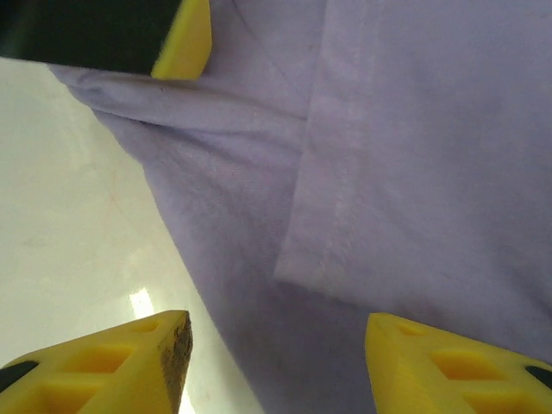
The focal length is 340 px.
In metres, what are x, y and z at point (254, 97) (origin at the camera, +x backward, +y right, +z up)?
(-0.144, -0.008, 0.047)

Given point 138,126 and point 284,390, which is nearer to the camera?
point 284,390

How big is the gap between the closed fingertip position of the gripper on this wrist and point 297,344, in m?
0.031

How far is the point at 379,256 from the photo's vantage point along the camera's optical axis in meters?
0.125

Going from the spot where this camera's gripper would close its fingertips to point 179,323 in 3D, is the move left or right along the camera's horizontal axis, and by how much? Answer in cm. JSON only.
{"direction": "left", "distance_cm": 2.5}

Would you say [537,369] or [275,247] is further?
[275,247]

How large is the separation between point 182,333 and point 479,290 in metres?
0.102

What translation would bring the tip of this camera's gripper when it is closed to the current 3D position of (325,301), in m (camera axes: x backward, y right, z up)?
(-0.028, 0.017, 0.000)

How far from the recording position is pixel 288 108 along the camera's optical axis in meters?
0.142

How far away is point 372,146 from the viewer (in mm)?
134

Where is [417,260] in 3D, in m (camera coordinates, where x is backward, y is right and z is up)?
(-0.124, 0.053, -0.020)

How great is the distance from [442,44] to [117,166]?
14.5 cm

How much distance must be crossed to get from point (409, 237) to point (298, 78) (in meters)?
0.079

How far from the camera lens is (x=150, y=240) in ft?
0.441

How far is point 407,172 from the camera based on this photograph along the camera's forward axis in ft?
0.430

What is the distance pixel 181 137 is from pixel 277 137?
0.040 m

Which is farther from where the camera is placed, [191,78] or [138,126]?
[138,126]

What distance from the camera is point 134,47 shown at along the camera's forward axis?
9.4 cm

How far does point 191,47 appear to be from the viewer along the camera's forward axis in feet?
0.371

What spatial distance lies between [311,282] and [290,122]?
65 mm

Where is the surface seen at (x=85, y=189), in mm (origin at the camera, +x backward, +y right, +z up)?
(-142, -80, 8)

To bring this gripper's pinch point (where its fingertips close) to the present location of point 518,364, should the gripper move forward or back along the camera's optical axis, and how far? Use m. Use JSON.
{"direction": "back", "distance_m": 0.029}

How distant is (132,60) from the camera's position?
9.5 cm

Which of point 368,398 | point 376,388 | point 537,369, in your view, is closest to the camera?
point 537,369

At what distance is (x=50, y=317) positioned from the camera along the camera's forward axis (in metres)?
0.135

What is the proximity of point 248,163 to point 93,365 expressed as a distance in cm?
8.9

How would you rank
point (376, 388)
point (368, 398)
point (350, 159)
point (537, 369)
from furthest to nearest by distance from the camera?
point (350, 159) > point (368, 398) > point (376, 388) > point (537, 369)
